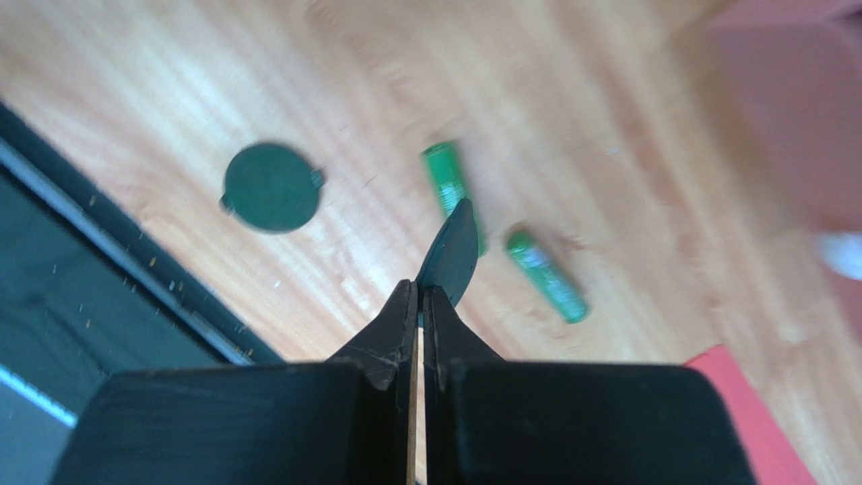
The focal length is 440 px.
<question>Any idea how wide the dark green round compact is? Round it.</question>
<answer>Roughly 0.05 m</answer>
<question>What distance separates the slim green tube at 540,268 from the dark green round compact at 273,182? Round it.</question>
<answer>Roughly 0.16 m</answer>
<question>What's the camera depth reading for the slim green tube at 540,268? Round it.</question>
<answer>Roughly 0.25 m</answer>
